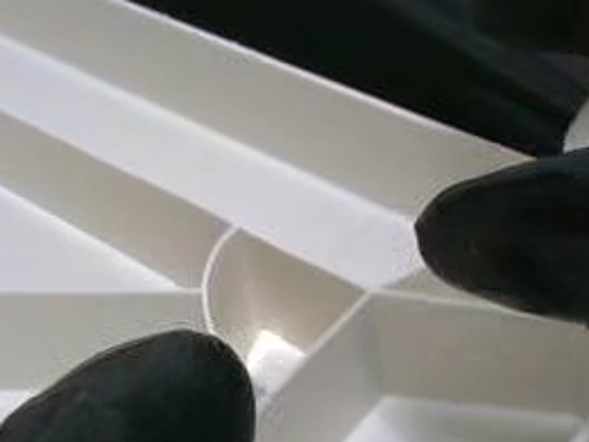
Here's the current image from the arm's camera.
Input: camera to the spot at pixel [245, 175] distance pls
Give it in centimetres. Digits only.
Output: 22.4
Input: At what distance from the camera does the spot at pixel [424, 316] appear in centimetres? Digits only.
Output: 15.7
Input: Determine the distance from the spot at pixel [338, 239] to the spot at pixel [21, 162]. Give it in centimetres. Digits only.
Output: 9.1
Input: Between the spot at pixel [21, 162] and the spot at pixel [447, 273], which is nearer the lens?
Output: spot at pixel [447, 273]
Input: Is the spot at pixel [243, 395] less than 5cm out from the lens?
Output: No.
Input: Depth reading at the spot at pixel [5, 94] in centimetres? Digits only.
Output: 26.3
